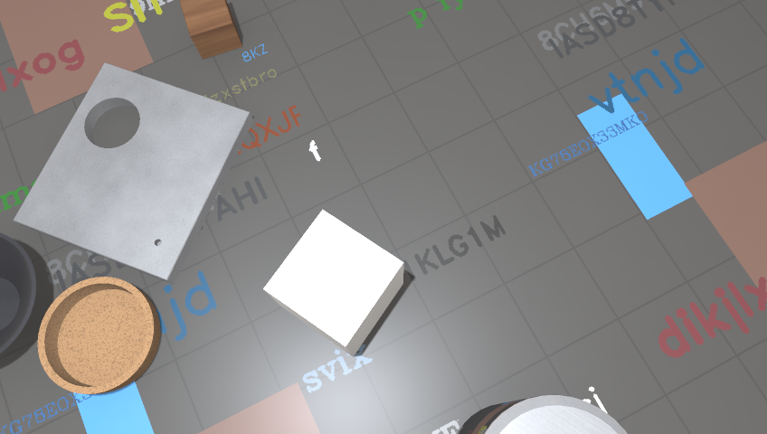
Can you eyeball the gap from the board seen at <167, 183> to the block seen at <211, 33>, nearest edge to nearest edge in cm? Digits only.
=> 2.9
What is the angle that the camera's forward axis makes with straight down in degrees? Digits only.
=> 18
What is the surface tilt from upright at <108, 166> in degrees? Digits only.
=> 90
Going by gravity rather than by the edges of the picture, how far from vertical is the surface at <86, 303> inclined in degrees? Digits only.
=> 89
